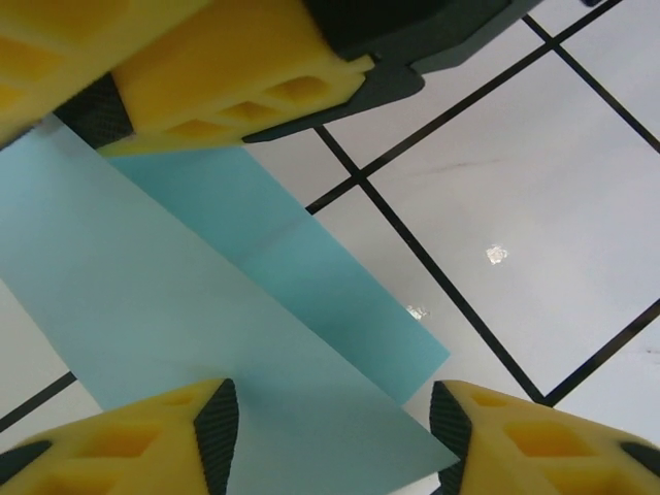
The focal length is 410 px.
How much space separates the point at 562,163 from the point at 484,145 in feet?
0.10

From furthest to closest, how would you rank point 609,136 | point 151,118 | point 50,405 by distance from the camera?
1. point 609,136
2. point 50,405
3. point 151,118

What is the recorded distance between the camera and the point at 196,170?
0.15 meters

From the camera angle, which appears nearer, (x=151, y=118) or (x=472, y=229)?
(x=151, y=118)

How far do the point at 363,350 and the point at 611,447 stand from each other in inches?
3.25

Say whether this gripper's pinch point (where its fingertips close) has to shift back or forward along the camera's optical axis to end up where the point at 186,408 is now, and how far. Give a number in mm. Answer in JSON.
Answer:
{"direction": "back", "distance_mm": 18}

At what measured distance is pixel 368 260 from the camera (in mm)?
145

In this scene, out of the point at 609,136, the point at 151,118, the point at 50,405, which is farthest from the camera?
the point at 609,136

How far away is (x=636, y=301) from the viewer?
0.14m

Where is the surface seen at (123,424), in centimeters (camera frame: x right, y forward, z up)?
(-3.5, 7.0, -3.0)

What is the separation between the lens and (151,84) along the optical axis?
0.07 metres

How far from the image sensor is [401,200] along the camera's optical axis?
0.493 ft

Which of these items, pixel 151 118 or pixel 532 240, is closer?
pixel 151 118

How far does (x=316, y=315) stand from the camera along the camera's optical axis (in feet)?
0.46

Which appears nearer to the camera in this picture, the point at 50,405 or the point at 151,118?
the point at 151,118

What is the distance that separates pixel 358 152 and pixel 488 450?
0.12 meters

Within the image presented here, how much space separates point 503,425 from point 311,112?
0.215 feet

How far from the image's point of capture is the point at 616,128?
15.7 cm

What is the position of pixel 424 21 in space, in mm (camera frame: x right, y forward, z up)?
(12, 49, 28)

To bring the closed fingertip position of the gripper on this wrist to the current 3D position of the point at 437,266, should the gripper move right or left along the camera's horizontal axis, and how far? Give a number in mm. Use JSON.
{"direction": "right", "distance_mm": 37}

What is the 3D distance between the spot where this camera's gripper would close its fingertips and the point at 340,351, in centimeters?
4.4

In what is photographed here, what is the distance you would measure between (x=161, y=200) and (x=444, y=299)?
0.356ft

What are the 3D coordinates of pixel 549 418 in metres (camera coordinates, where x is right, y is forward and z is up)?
(0.038, 0.070, -0.029)

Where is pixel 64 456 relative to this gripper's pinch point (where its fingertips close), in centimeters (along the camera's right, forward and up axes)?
(-4.0, -3.4, 0.4)

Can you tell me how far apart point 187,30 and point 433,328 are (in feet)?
0.37

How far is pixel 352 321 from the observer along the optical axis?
0.459ft

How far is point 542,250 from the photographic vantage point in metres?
0.14
